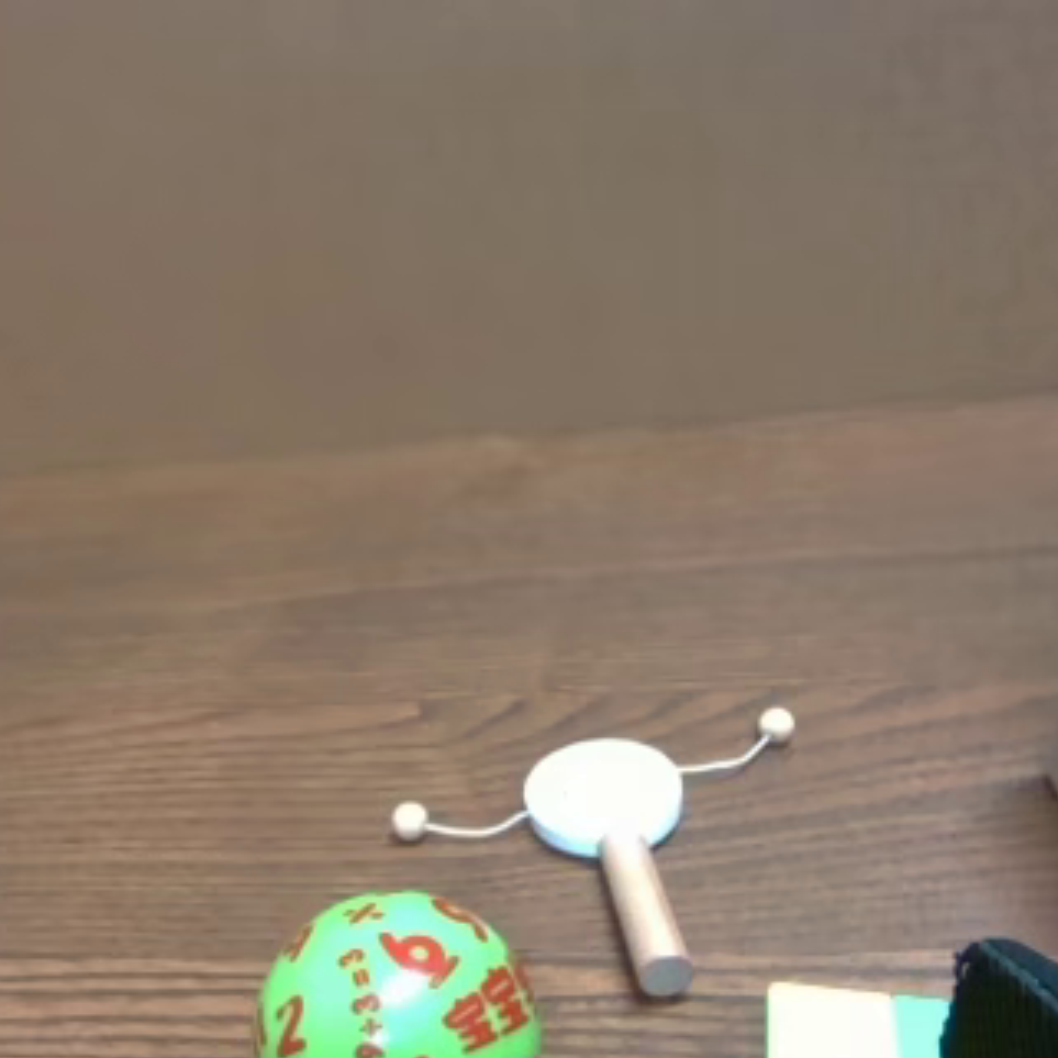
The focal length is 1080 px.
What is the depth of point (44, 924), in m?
0.337
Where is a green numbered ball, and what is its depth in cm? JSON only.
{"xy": [397, 1026], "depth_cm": 21.7}
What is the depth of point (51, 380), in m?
0.623
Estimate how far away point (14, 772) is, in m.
0.407
